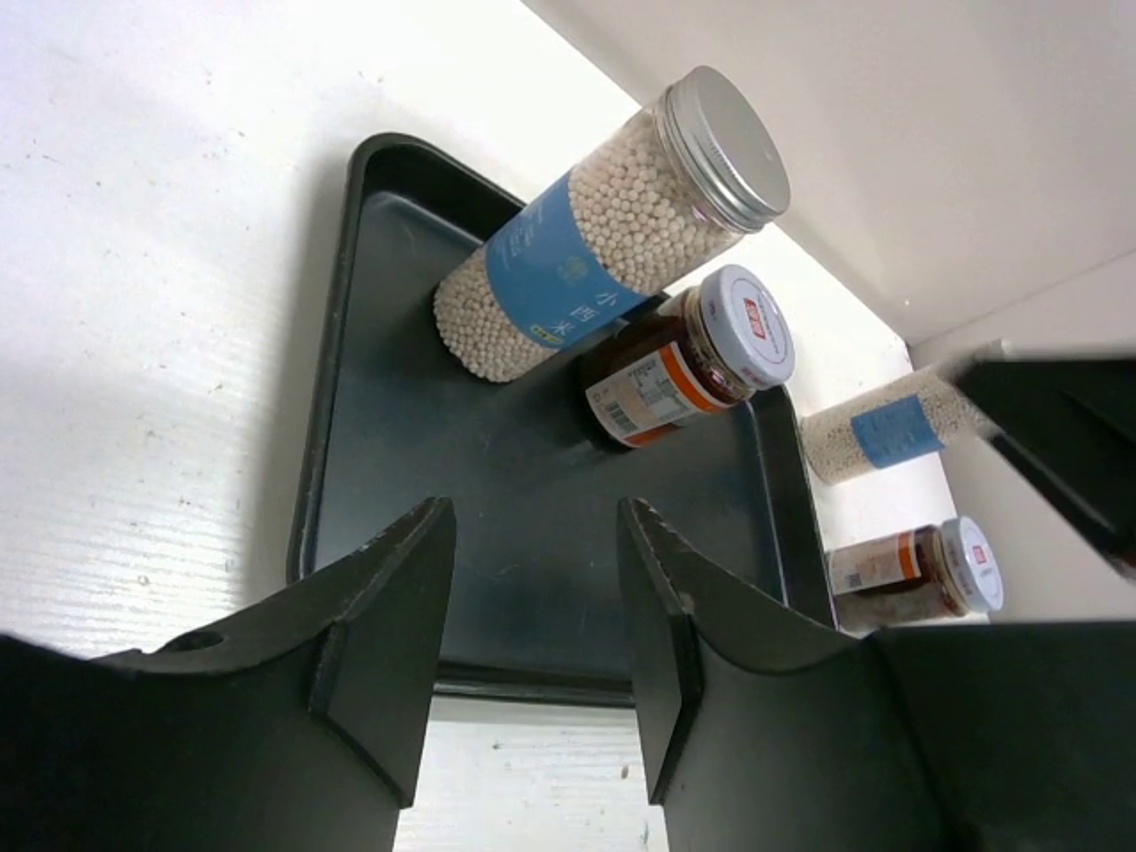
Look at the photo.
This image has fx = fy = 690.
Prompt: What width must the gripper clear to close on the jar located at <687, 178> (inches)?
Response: 2.1in.

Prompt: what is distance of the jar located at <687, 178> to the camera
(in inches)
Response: 9.0in.

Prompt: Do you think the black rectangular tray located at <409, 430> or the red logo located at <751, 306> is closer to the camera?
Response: The black rectangular tray.

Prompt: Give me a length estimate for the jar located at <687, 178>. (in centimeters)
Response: 15.4cm.

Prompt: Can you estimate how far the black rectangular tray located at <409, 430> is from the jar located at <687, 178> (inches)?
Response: 5.7in.

